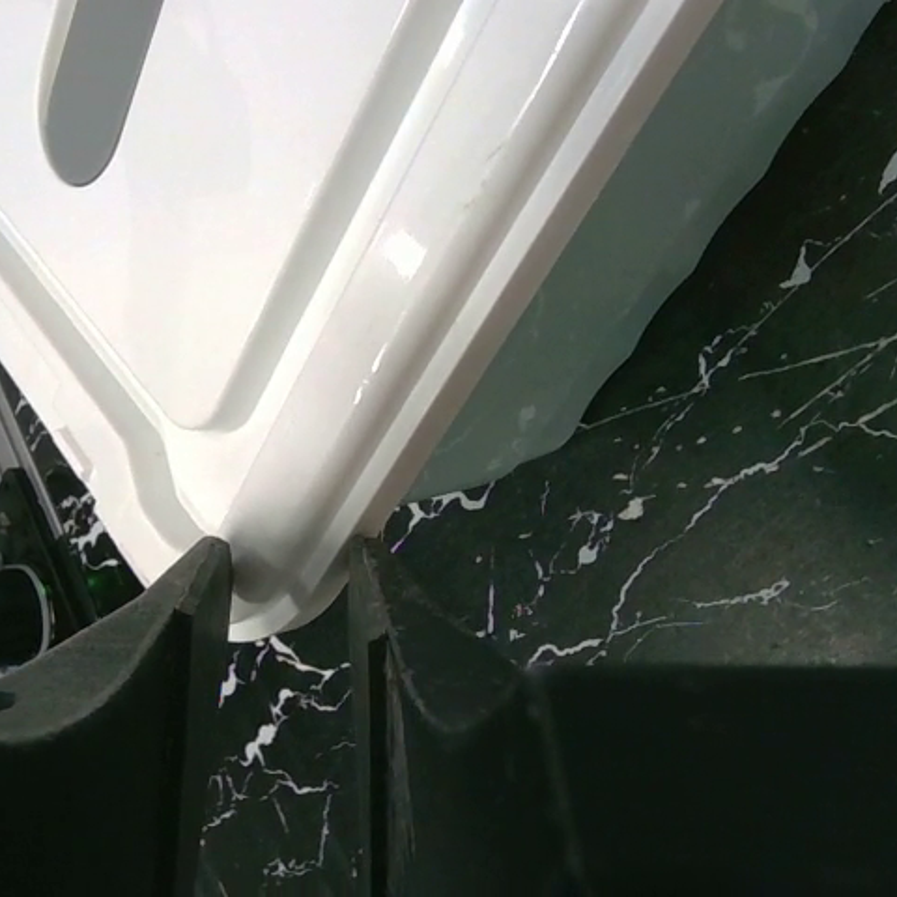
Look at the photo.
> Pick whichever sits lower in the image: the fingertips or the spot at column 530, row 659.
The spot at column 530, row 659
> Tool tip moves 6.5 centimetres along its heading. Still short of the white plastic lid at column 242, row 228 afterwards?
No
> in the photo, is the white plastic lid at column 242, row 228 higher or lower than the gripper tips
Higher
